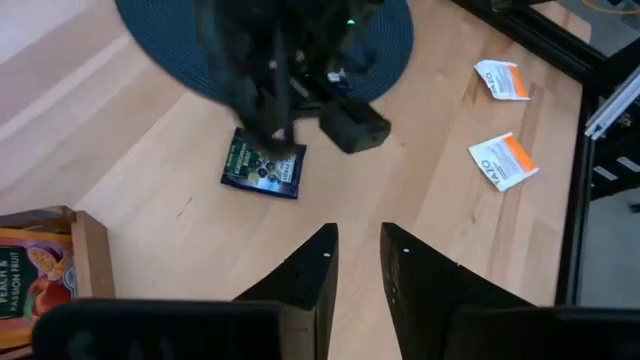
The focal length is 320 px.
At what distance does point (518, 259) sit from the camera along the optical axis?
367 mm

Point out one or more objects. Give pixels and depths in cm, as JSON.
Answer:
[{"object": "brown wooden box", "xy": [45, 262], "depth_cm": 21.0}]

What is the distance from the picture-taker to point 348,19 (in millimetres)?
204

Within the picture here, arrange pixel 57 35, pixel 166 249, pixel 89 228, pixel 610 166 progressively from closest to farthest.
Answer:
pixel 89 228 < pixel 166 249 < pixel 57 35 < pixel 610 166

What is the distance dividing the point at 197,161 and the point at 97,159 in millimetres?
85

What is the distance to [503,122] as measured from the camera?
448mm

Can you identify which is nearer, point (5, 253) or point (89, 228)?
point (5, 253)

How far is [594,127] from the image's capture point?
479 millimetres

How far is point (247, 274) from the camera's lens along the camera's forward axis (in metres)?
0.287

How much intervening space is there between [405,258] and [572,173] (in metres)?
0.500

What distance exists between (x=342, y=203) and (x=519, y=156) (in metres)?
0.259

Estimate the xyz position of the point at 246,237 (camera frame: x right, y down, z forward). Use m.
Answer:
(-0.070, 0.050, 0.298)

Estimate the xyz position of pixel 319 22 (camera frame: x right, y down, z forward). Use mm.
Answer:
(-2, -94, 188)

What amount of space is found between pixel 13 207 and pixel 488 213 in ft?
1.516

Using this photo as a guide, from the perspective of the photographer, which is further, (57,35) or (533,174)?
(533,174)

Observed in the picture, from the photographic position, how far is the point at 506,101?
1.533ft

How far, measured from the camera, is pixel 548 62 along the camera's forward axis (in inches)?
20.97

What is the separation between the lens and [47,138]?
0.284 meters
